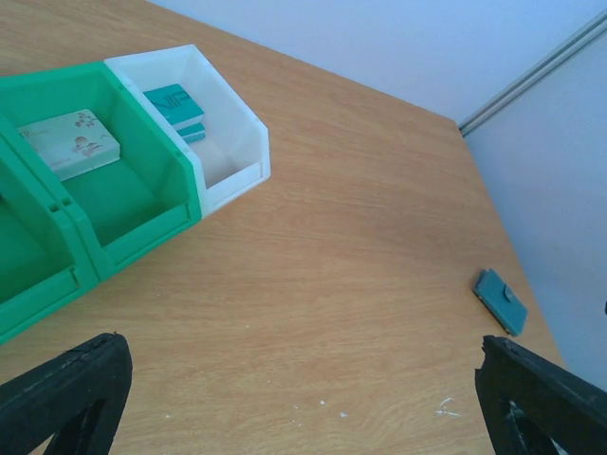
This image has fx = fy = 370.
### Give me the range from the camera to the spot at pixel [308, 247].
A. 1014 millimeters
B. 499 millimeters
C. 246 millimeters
B

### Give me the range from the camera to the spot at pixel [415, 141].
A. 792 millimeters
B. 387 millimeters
A

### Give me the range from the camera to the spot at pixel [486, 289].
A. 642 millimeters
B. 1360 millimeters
A

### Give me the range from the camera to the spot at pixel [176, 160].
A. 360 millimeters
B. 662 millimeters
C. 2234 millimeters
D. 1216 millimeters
A

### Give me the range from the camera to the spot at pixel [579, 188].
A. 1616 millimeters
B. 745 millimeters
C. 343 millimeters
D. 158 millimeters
B

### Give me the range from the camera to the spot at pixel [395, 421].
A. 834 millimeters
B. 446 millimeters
B

